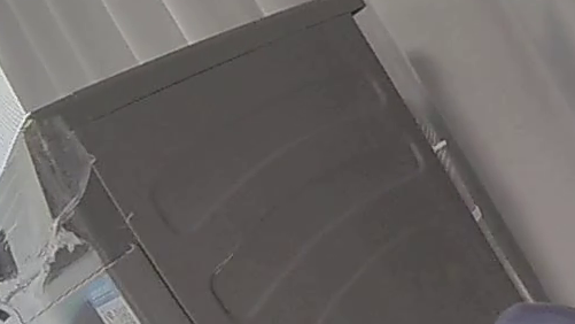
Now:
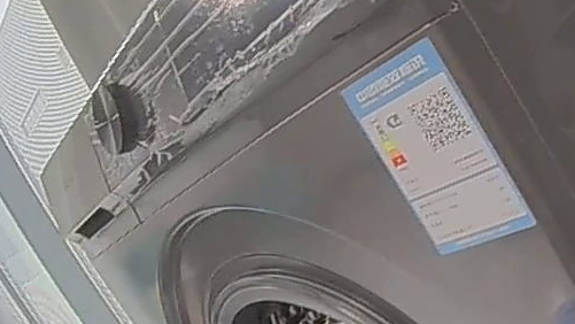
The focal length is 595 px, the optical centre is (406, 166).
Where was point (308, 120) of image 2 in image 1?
[76, 299]
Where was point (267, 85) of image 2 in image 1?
[52, 271]
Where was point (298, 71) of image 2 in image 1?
[64, 269]
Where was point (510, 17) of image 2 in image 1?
[193, 238]
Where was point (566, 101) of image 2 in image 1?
[244, 294]
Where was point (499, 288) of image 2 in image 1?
out of view
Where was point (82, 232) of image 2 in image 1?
out of view
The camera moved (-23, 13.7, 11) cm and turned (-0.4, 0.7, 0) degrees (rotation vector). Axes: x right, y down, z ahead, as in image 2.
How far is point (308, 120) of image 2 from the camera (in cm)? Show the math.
In image 1: (76, 299)
Lens distortion: too large to triangulate
Depth by eye: about 35.0 cm
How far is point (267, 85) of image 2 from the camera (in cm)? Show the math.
In image 1: (52, 271)
Lens distortion: too large to triangulate
Depth by eye: about 35.4 cm
